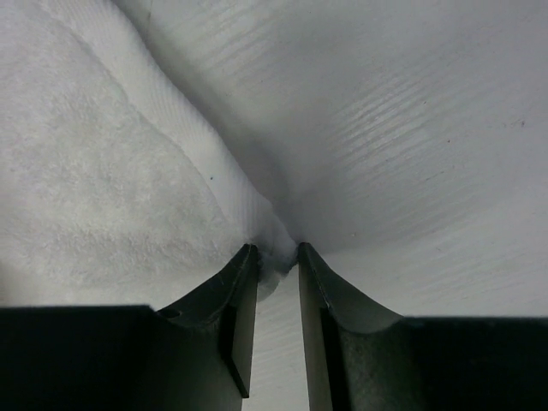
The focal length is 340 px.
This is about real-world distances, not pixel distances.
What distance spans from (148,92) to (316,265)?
0.084 m

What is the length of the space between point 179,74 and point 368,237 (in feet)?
0.317

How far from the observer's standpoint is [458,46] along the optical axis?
0.108 metres

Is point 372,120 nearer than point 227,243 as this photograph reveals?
Yes

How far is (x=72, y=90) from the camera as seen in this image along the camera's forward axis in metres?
0.120

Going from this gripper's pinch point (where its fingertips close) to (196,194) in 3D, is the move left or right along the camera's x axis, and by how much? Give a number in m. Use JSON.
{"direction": "left", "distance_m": 0.033}

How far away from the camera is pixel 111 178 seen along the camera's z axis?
135 millimetres

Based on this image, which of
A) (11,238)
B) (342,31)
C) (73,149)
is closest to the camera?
(342,31)

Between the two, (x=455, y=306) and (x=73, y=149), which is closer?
(x=73, y=149)

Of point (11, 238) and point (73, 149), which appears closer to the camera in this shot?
point (73, 149)

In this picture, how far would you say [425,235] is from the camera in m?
0.141

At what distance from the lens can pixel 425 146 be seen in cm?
12.3

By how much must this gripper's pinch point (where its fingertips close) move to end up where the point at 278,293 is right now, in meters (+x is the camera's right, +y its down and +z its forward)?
(0.000, 0.021, 0.010)

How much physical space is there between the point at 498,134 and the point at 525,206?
0.112ft

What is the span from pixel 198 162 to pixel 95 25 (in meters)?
0.055

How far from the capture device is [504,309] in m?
0.158

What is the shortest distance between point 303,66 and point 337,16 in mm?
18

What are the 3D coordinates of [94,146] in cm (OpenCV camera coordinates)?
(-7.2, -2.5, 12.9)

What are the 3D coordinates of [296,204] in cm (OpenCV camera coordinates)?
(0.6, -0.3, 13.7)

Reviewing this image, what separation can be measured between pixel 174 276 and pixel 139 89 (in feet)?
0.273

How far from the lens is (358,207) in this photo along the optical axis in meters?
0.136

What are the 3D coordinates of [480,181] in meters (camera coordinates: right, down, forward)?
(0.077, -0.011, 0.129)

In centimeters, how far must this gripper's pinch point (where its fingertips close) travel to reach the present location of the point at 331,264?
2.5

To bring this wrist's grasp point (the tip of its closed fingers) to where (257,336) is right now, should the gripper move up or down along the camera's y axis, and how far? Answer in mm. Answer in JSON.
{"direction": "down", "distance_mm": 47}

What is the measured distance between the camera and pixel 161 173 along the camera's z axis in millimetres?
133

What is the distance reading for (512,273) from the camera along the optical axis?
14.8 centimetres

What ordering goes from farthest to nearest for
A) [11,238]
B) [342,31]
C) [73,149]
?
1. [11,238]
2. [73,149]
3. [342,31]
